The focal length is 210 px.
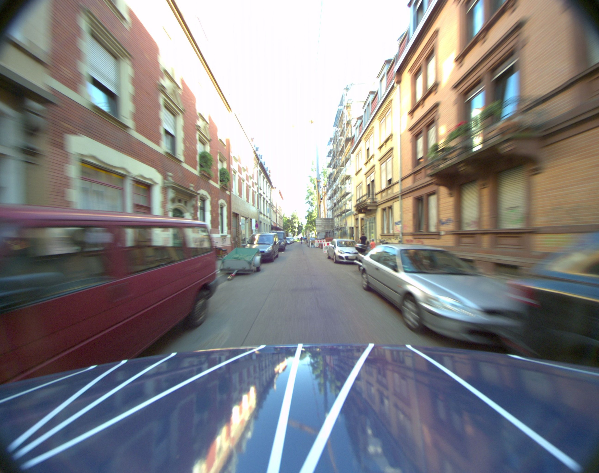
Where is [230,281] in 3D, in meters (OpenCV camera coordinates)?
(-2.66, 1.59, 7.91)

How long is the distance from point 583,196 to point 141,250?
9675 mm

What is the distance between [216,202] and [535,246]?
1512 centimetres

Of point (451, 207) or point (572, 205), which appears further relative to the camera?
point (451, 207)

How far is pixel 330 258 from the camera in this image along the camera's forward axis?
1450 cm

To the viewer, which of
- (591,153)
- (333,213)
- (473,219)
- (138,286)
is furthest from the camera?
(333,213)

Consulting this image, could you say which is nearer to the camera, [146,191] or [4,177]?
[4,177]

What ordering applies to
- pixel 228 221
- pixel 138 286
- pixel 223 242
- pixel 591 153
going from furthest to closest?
pixel 228 221
pixel 223 242
pixel 591 153
pixel 138 286

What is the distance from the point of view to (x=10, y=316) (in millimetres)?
1268

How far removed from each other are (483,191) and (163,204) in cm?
1206

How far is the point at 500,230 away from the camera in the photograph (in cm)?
674

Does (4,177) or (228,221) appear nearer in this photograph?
(4,177)

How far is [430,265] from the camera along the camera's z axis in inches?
192

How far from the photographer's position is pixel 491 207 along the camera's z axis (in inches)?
270

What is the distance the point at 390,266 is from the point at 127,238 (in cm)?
564

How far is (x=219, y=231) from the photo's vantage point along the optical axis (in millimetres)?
14841

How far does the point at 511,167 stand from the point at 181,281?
8953 millimetres

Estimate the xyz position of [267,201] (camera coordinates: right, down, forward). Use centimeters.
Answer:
(-572, -643, 3641)

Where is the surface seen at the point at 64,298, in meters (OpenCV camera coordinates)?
(-2.14, 0.54, 1.91)

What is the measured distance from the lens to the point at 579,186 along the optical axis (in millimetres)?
4730

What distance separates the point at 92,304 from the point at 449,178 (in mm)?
10654

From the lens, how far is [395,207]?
13.8 metres

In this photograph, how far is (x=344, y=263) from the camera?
1159 centimetres
